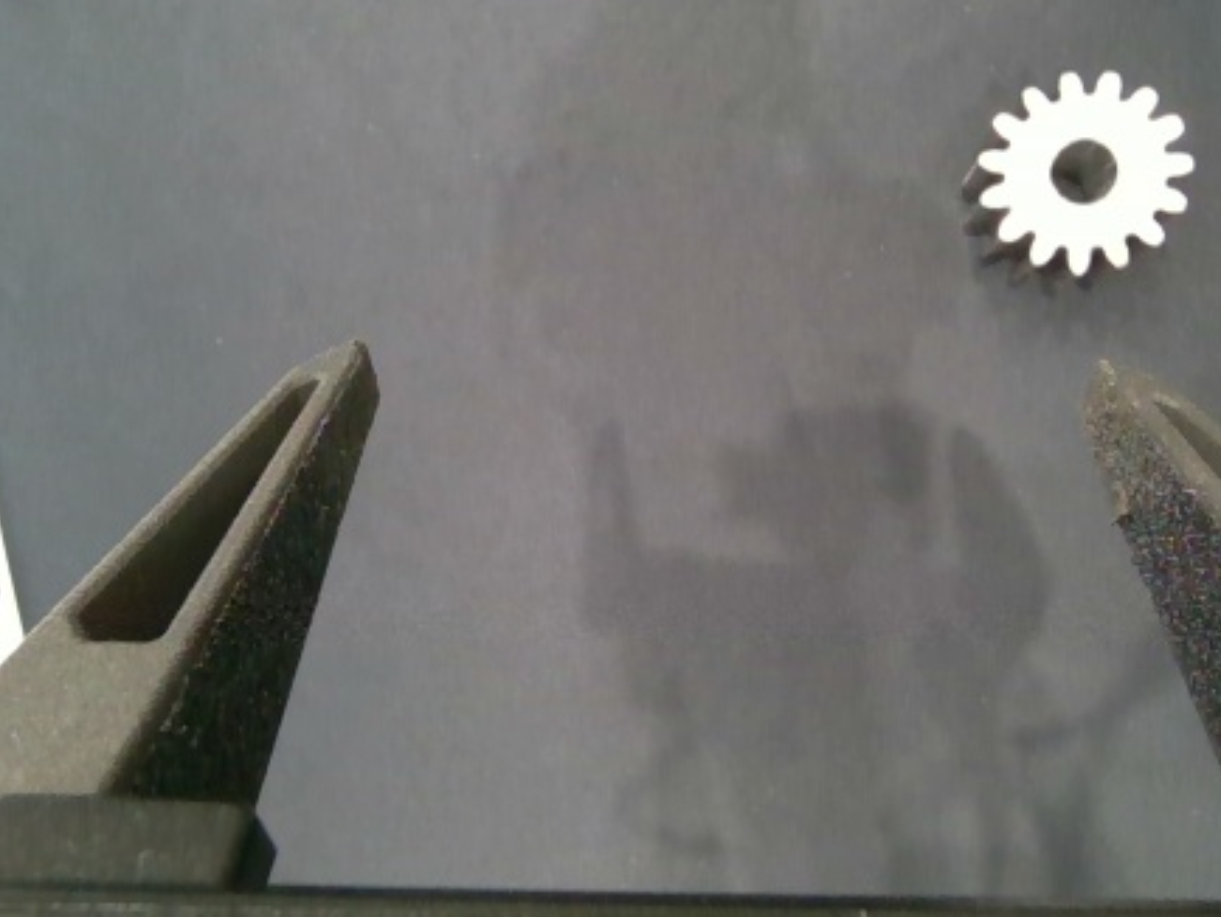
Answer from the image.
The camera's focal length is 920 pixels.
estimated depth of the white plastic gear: 22.8cm
